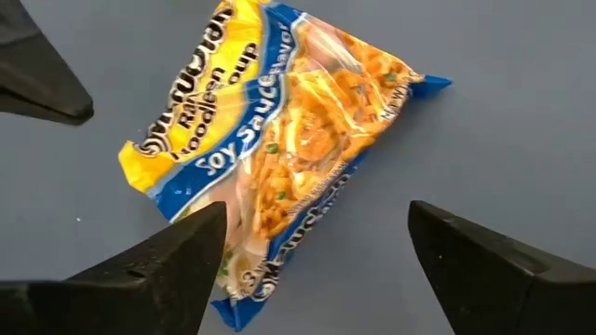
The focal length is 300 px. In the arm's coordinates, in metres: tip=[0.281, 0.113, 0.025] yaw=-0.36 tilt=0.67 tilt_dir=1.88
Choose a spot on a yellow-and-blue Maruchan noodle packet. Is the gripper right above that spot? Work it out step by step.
Yellow-and-blue Maruchan noodle packet: pixel (278, 140)
Going straight down, the gripper lands at: (325, 217)
Offset right in the image ≈ -0.016 m
Offset up in the image ≈ 0.028 m
Image right, in the arm's axes = (cos(yaw), sin(yaw)) = (cos(-0.36), sin(-0.36)) = (0.936, -0.352)
Image up, in the arm's axes = (-sin(yaw), cos(yaw)) = (0.352, 0.936)
Move = offset right × image right + offset up × image up = -0.016 × (0.936, -0.352) + 0.028 × (0.352, 0.936) = (-0.005, 0.032) m
Goal = tip + move = (0.281, 0.113) + (-0.005, 0.032) = (0.276, 0.145) m
Distance to move = √((-0.005)² + 0.032²) = 0.032 m
Lined up (within 0.02 m)? 0.032 ≥ 0.02, so no
